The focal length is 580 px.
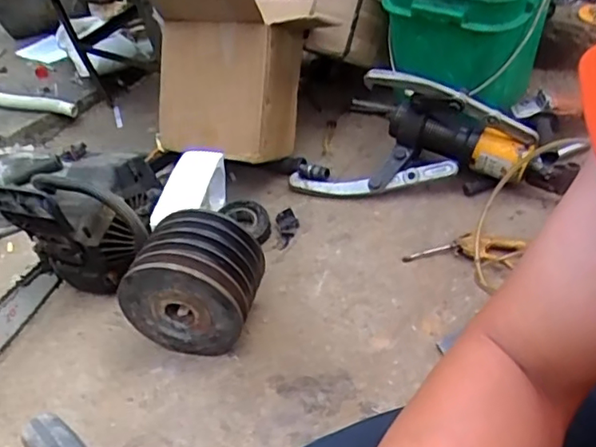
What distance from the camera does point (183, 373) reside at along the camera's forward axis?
0.981m

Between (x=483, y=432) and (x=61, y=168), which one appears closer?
(x=483, y=432)

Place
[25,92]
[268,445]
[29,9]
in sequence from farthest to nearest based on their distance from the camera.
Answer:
[25,92], [29,9], [268,445]

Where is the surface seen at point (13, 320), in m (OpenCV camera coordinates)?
(-0.499, 0.170, 1.014)

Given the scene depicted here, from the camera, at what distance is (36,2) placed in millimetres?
1086

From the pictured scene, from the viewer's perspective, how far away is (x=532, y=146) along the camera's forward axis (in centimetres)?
93.5

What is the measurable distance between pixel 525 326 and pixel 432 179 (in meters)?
0.726

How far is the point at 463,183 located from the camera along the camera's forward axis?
40.66 inches

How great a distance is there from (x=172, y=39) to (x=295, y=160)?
345 millimetres

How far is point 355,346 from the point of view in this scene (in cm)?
95.7

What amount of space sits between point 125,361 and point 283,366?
0.279 m

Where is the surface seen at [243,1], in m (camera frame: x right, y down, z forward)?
(-0.088, -0.357, 0.929)

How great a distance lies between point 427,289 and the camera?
986 millimetres

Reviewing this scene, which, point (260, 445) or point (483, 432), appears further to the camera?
point (260, 445)

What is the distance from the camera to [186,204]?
3.713ft

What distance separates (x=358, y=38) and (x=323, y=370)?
59.6 cm

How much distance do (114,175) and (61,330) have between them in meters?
0.304

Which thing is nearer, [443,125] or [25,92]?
[443,125]

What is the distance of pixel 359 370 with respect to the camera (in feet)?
3.047

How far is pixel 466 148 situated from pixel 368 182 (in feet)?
0.610

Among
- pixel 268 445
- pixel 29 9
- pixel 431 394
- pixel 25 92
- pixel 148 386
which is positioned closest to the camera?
pixel 431 394

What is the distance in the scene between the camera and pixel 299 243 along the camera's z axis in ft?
3.638

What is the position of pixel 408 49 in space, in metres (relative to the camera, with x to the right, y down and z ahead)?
(0.192, -0.301, 1.002)
